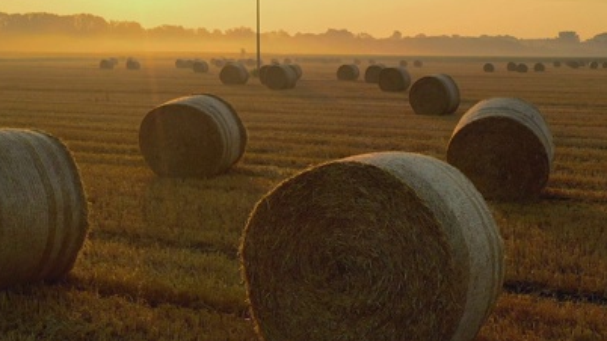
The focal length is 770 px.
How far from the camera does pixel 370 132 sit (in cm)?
2113

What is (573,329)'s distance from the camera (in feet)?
22.8

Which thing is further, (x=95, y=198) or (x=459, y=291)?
(x=95, y=198)

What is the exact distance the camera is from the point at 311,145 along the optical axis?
62.3 ft

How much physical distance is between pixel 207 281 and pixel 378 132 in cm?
1315

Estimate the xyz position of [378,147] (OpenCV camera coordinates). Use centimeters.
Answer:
(179, -56, 1826)

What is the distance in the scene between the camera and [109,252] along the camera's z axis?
32.2ft

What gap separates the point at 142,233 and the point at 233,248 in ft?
5.20

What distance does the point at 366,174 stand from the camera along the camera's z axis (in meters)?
6.24

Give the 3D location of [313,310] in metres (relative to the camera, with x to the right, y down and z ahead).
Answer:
(0.08, 1.14, 6.30)

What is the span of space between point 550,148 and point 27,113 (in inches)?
796

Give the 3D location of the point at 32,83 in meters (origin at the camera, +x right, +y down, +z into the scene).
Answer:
(-16.28, -5.26, 47.73)

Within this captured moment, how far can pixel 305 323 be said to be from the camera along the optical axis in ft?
20.7

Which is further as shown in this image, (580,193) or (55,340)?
(580,193)

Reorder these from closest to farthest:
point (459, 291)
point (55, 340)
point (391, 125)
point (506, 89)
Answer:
point (459, 291) → point (55, 340) → point (391, 125) → point (506, 89)

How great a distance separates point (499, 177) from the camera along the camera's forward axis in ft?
42.6

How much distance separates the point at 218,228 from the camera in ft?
35.5

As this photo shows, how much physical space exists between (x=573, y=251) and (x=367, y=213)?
4.30m

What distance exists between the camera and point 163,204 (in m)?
12.5

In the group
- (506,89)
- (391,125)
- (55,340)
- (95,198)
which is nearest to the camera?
(55,340)

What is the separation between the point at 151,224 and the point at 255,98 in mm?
22818

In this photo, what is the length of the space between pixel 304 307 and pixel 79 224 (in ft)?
11.6
